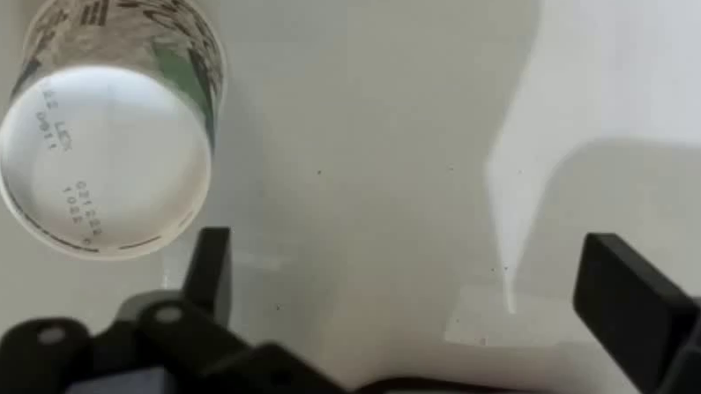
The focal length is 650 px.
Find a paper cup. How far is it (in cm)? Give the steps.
Location: (106, 131)
Opposite edges: (13, 87), (212, 146)
Span in pixels = √((212 - 13)² + (146 - 87)²) = 208 px
Actual span ≈ 5.4 cm
Distance = focal length · actual span / span in pixels = 650 · 5.4 / 208 = 16.9 cm
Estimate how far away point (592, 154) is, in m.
0.34
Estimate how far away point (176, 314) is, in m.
0.12
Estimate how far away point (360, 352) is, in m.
0.37
